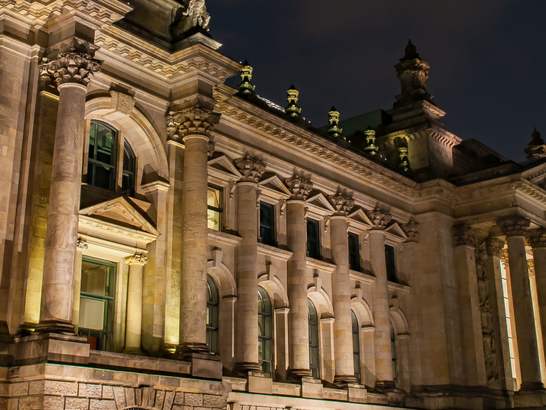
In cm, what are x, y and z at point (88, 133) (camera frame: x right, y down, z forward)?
(-641, -250, 2949)

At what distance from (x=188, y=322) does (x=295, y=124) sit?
47.2 feet

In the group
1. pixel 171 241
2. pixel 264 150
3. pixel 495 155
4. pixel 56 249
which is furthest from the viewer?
pixel 495 155

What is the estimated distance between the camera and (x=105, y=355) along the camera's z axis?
2523cm

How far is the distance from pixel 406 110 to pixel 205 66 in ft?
75.5

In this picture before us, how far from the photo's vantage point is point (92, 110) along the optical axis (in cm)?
2911

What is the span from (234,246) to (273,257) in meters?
2.76

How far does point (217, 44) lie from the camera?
31.5m

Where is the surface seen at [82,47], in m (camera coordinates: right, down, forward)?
(-6.00, -4.95, 26.60)

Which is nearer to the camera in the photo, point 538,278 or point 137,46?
point 137,46

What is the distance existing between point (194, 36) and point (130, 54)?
2441 mm

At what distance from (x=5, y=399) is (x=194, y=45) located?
13614mm

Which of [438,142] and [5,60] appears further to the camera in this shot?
[438,142]

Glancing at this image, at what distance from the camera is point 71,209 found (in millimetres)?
25181

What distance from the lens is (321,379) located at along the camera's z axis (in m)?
39.3

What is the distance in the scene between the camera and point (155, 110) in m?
31.0

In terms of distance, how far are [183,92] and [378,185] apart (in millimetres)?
17116

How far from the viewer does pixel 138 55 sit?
30233mm

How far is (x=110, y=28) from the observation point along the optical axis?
28.7 m

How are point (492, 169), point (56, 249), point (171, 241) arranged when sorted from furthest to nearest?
point (492, 169) → point (171, 241) → point (56, 249)

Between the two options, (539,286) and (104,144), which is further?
(539,286)

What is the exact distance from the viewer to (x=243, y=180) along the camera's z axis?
3685cm

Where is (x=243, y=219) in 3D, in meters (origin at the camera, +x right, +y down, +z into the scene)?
(-1.27, 0.59, 36.42)
